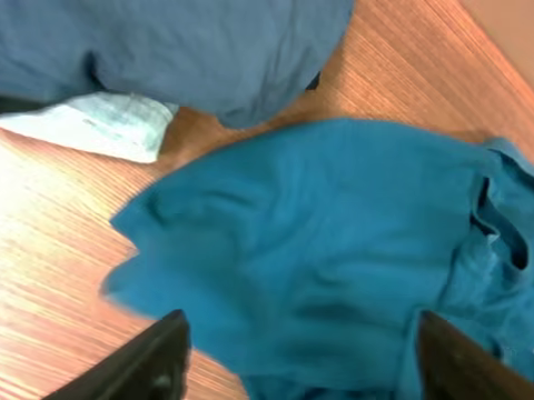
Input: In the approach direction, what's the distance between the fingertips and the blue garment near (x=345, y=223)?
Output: 21.8 centimetres.
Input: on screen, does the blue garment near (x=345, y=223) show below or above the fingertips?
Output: Above.
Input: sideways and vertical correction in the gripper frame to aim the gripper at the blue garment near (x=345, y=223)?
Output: 3.7 centimetres to the right, 9.3 centimetres down.
